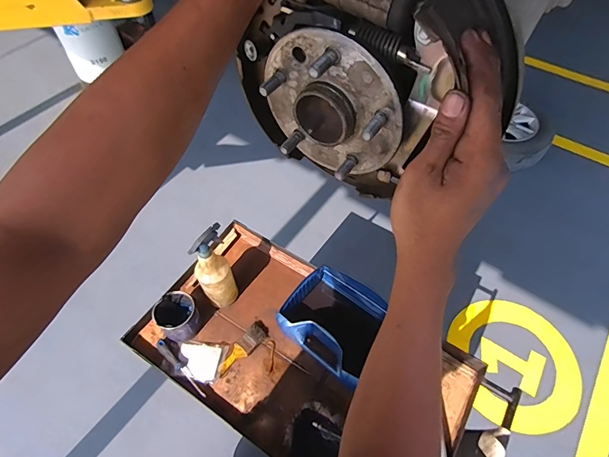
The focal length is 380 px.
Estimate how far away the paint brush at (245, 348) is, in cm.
97.4
